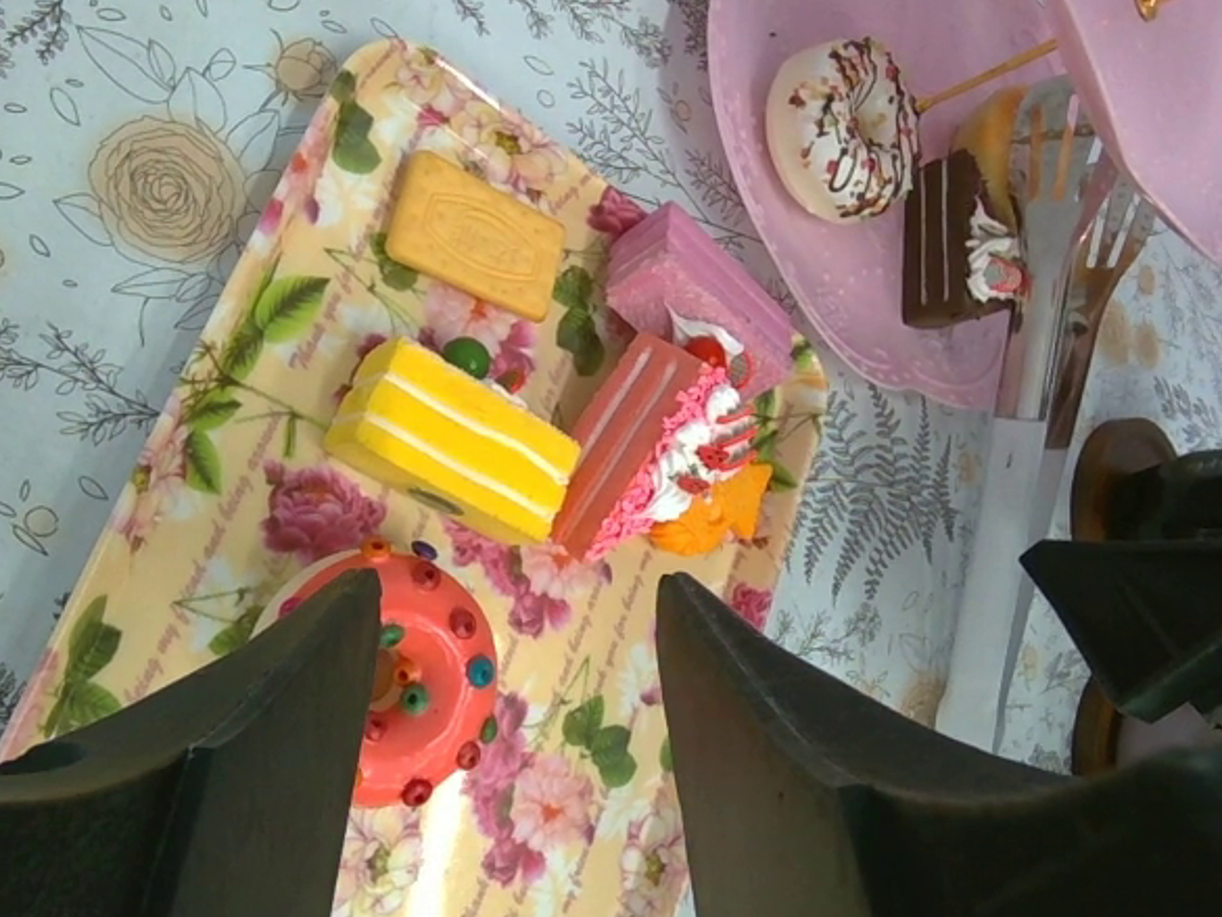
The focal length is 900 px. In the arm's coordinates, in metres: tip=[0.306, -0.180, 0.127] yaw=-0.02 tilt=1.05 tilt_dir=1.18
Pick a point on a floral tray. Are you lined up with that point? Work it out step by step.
Floral tray: at (525, 874)
Going straight down, the gripper lands at: (295, 569)
Error right in the image ≈ 0.074 m
Error up in the image ≈ -0.097 m
Image right, in the arm's axes = (cos(yaw), sin(yaw)) = (cos(-0.02), sin(-0.02)) = (1.000, -0.020)
Image up, in the arm's axes = (-sin(yaw), cos(yaw)) = (0.020, 1.000)
Move = error right × image right + error up × image up = 0.074 × (1.000, -0.020) + (-0.097) × (0.020, 1.000) = (0.072, -0.098) m
Target = tip + move = (0.306, -0.180) + (0.072, -0.098) = (0.378, -0.278) m
Distance to move = √(0.072² + (-0.098)²) = 0.122 m
Lined up (within 0.02 m)? 0.122 ≥ 0.02, so no
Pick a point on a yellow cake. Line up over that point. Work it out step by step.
Yellow cake: at (433, 431)
Going straight down, the gripper lands at: (295, 569)
Error right in the image ≈ 0.026 m
Error up in the image ≈ 0.038 m
Image right, in the arm's axes = (cos(yaw), sin(yaw)) = (cos(-0.02), sin(-0.02)) = (1.000, -0.020)
Image up, in the arm's axes = (-sin(yaw), cos(yaw)) = (0.020, 1.000)
Move = error right × image right + error up × image up = 0.026 × (1.000, -0.020) + 0.038 × (0.020, 1.000) = (0.027, 0.037) m
Target = tip + move = (0.306, -0.180) + (0.027, 0.037) = (0.333, -0.143) m
Distance to move = √(0.027² + 0.037²) = 0.046 m
Lined up before the move (within 0.02 m)? 0.046 ≥ 0.02, so no
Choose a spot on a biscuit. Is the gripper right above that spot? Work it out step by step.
Biscuit: at (471, 237)
Going straight down, the gripper lands at: (295, 569)
Error right in the image ≈ 0.047 m
Error up in the image ≈ 0.100 m
Image right, in the arm's axes = (cos(yaw), sin(yaw)) = (cos(-0.02), sin(-0.02)) = (1.000, -0.020)
Image up, in the arm's axes = (-sin(yaw), cos(yaw)) = (0.020, 1.000)
Move = error right × image right + error up × image up = 0.047 × (1.000, -0.020) + 0.100 × (0.020, 1.000) = (0.049, 0.099) m
Target = tip + move = (0.306, -0.180) + (0.049, 0.099) = (0.355, -0.081) m
Distance to move = √(0.049² + 0.099²) = 0.110 m
Lined up (within 0.02 m)? 0.110 ≥ 0.02, so no
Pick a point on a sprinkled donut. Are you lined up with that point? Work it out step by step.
Sprinkled donut: at (844, 145)
Going straight down, the gripper lands at: (295, 569)
Error right in the image ≈ 0.189 m
Error up in the image ≈ 0.154 m
Image right, in the arm's axes = (cos(yaw), sin(yaw)) = (cos(-0.02), sin(-0.02)) = (1.000, -0.020)
Image up, in the arm's axes = (-sin(yaw), cos(yaw)) = (0.020, 1.000)
Move = error right × image right + error up × image up = 0.189 × (1.000, -0.020) + 0.154 × (0.020, 1.000) = (0.192, 0.150) m
Target = tip + move = (0.306, -0.180) + (0.192, 0.150) = (0.498, -0.030) m
Distance to move = √(0.192² + 0.150²) = 0.244 m
Lined up (within 0.02 m)? 0.244 ≥ 0.02, so no
